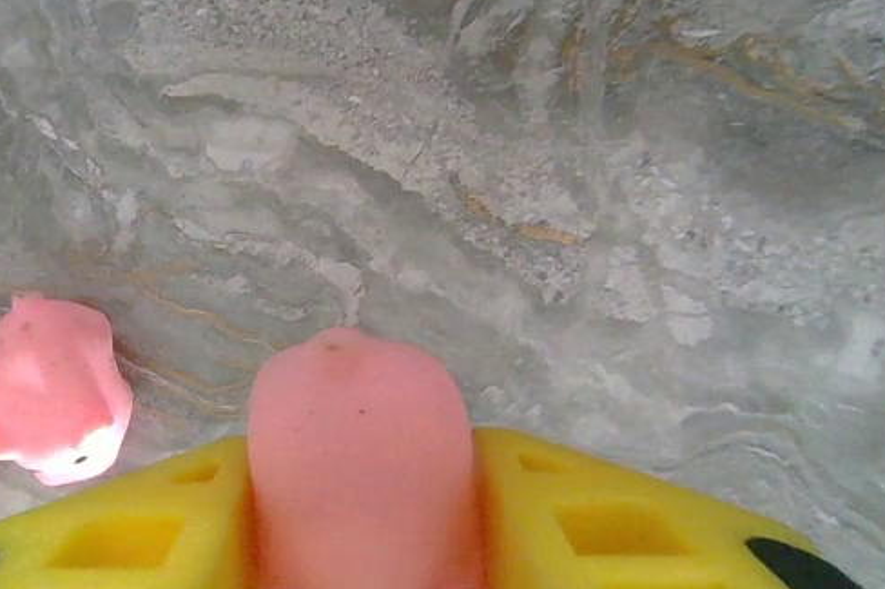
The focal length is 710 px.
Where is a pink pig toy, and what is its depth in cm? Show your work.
Pixel: (361, 432)
Opposite edges: (253, 484), (474, 479)
Apparent span = sqrt((474 - 253)^2 + (484 - 479)^2) = 221 px
True span ≈ 2.6 cm
Depth = focal length * true span / apparent span = 710 * 2.6 / 221 = 8.4 cm
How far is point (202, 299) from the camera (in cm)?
19.0
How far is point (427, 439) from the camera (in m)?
0.080
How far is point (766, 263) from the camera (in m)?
0.186
